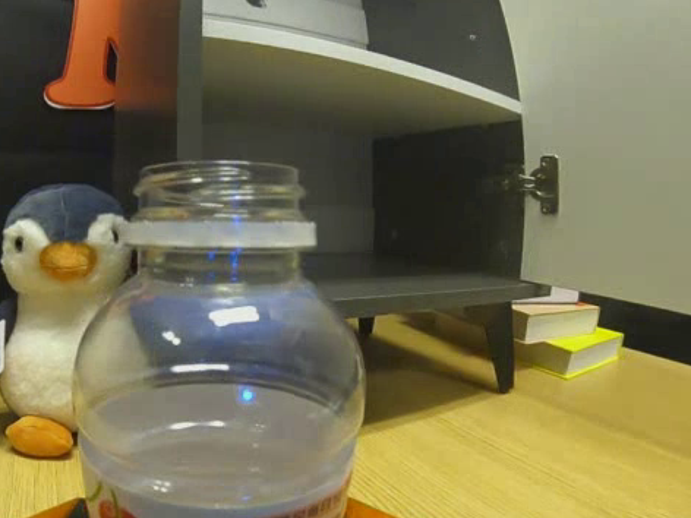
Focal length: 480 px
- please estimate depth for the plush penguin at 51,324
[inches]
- About 11 inches
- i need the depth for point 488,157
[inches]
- About 18 inches
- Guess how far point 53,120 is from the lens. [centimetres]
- About 53 centimetres
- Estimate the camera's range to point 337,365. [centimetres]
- About 10 centimetres
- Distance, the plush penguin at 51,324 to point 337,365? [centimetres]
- About 28 centimetres
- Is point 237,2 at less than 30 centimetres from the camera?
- No
